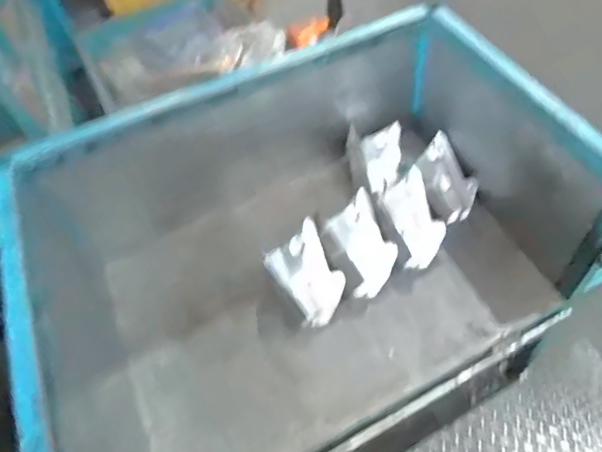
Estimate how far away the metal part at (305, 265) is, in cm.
110.9
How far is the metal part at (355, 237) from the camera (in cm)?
114.3
